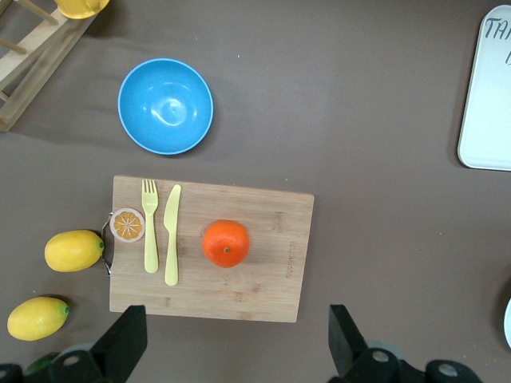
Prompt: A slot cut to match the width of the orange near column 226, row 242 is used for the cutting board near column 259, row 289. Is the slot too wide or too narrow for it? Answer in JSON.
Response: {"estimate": "too narrow"}

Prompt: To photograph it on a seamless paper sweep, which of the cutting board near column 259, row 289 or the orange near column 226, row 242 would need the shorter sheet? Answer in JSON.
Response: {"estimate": "the orange"}

